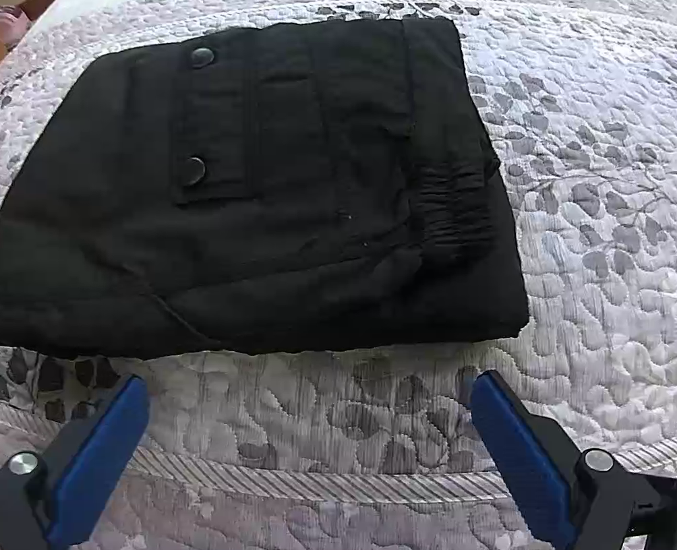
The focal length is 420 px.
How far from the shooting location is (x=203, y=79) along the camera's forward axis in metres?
0.22

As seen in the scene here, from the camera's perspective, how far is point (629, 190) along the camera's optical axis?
25.9cm

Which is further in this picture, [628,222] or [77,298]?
[628,222]

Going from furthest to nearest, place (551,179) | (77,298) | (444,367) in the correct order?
(551,179), (444,367), (77,298)

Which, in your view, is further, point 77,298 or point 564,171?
point 564,171

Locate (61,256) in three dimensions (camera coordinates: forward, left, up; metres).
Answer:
(0.190, 0.151, 0.009)

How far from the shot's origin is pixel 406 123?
0.20 meters

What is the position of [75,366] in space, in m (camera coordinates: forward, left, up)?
(0.238, 0.179, -0.065)

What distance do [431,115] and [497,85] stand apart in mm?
166

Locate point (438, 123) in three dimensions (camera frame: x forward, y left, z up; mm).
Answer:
(202, -53, 78)

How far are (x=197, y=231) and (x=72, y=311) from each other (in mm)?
78

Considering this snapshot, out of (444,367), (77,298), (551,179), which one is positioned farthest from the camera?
(551,179)

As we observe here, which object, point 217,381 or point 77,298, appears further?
point 217,381

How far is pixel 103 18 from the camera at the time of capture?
0.48 metres

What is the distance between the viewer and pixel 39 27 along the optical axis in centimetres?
53.3

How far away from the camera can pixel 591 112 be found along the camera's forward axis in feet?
0.96

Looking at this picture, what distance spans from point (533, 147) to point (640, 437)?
222mm

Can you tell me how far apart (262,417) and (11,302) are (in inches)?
6.30

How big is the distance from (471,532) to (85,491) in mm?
201

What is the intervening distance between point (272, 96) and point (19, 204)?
17.2 cm

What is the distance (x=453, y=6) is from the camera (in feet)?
1.27

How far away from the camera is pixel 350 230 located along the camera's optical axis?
19.8cm

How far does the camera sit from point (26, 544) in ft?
0.14
